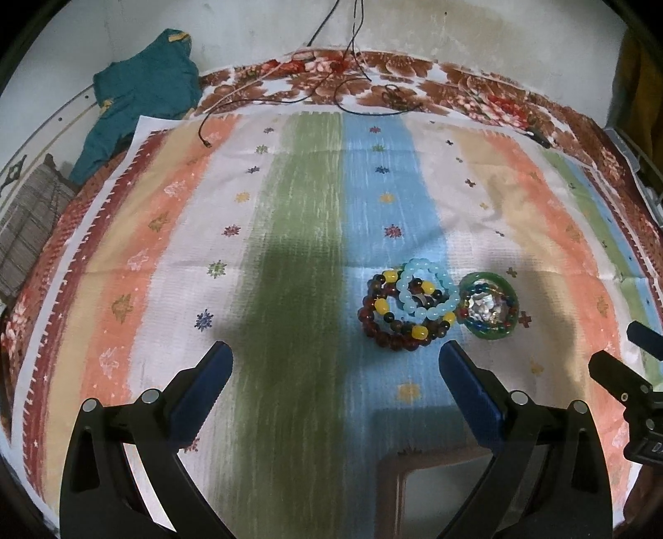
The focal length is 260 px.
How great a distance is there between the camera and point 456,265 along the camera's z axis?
0.252 m

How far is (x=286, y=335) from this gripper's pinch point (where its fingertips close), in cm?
9.4

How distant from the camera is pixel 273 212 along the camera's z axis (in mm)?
294

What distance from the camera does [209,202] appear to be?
12.01 inches

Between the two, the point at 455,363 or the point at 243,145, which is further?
the point at 243,145

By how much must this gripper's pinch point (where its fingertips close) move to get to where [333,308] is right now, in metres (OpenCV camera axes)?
(-0.002, -0.003, 0.098)

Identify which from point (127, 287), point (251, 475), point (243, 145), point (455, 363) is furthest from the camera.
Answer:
point (243, 145)

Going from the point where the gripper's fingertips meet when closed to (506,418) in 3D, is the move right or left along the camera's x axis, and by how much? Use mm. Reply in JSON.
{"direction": "right", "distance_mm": 52}

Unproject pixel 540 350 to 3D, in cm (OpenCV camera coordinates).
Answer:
(21.4, 8.1, 19.4)

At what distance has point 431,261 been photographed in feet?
0.838

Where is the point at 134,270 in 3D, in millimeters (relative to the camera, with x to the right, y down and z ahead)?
(-254, -3, 247)

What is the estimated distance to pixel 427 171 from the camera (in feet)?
1.122

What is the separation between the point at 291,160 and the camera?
0.350 metres

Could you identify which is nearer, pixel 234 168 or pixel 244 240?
pixel 244 240

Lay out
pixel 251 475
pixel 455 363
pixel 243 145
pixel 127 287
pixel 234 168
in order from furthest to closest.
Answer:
pixel 243 145 → pixel 234 168 → pixel 127 287 → pixel 251 475 → pixel 455 363

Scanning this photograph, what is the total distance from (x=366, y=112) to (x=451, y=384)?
522 mm

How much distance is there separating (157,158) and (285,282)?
0.426m

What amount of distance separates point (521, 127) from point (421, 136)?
0.405m

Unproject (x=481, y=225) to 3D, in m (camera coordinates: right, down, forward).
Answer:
(0.184, -0.061, 0.282)

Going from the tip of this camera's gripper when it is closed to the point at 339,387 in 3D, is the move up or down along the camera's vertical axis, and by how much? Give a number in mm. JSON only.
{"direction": "down", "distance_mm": 57}

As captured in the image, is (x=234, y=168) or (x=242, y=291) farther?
(x=234, y=168)

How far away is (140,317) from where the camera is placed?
214 millimetres

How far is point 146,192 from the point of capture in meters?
0.332

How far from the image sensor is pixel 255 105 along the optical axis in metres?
0.474

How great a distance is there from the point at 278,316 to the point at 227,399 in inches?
3.42

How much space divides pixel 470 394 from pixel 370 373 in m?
0.128

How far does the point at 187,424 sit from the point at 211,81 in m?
0.866
